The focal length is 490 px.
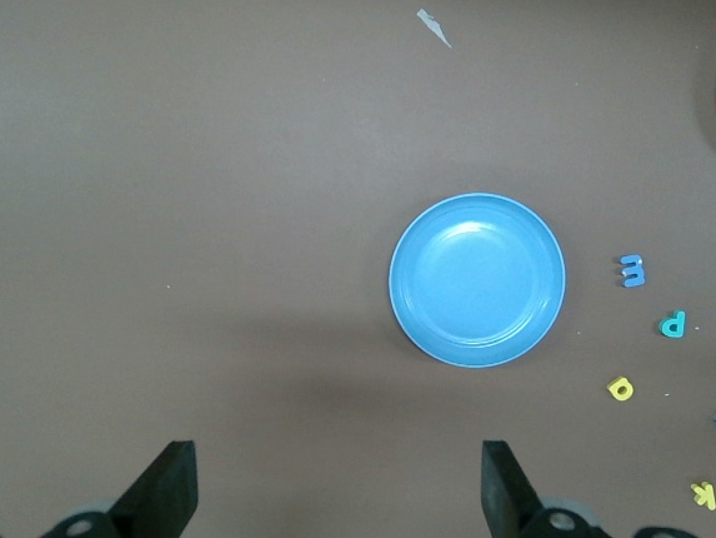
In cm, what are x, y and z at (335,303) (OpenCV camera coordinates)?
(-2.6, 4.0, 57.3)

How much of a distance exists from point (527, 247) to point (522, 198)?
5.6 cm

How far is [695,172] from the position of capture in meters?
0.54

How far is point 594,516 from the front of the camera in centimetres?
58.2

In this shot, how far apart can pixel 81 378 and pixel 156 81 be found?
0.37m

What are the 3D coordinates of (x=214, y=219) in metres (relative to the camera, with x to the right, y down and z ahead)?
(-0.168, -0.058, 0.570)

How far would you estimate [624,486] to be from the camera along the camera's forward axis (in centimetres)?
57.8

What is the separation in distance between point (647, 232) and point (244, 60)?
50.4cm

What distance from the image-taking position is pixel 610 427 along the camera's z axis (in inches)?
22.54

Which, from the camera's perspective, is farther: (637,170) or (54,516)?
(54,516)

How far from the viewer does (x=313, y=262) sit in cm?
57.0

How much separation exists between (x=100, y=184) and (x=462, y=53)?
44.5 cm

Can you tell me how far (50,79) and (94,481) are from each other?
48.6 centimetres

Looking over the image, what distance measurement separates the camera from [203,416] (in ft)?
1.95

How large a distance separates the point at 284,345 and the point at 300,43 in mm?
349

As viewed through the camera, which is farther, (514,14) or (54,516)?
(54,516)

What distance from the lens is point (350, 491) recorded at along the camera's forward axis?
594 mm

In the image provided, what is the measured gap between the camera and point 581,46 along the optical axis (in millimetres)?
531

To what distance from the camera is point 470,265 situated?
555mm

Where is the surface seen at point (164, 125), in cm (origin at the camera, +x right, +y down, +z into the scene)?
(-22.3, -16.5, 56.2)

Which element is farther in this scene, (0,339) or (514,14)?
(0,339)
